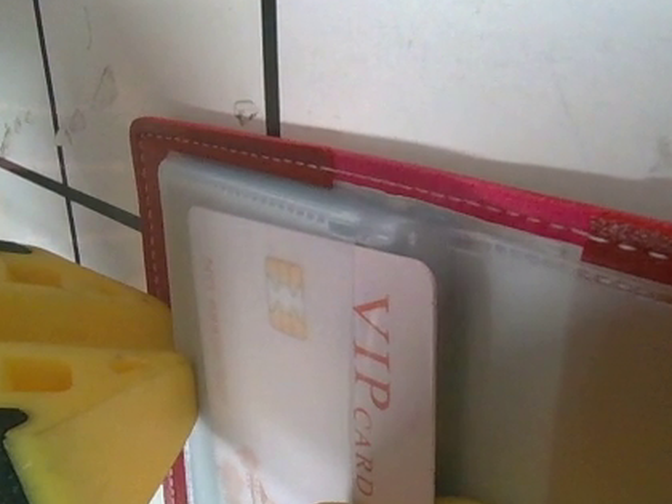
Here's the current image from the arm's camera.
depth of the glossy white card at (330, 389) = 9.2 centimeters
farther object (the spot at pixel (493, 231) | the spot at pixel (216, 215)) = the spot at pixel (216, 215)
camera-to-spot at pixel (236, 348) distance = 11.0 centimeters
